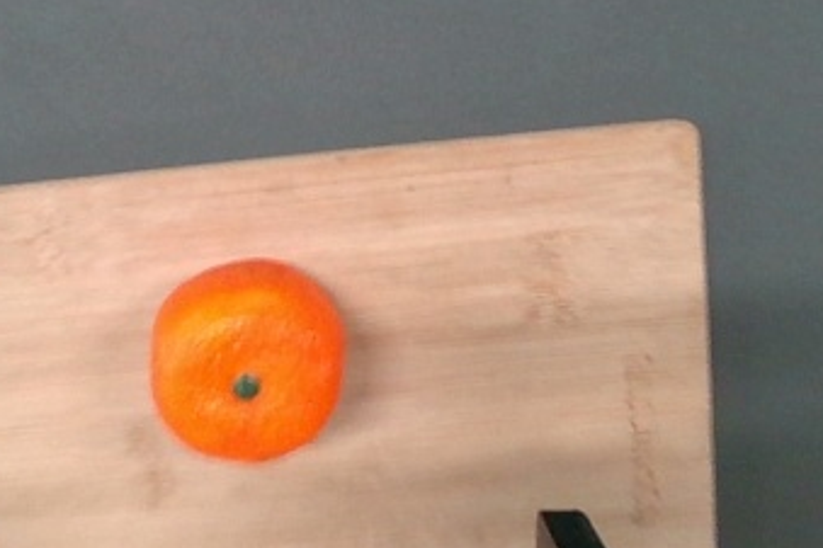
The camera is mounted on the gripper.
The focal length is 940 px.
Is the orange's width under 3cm? Answer: No
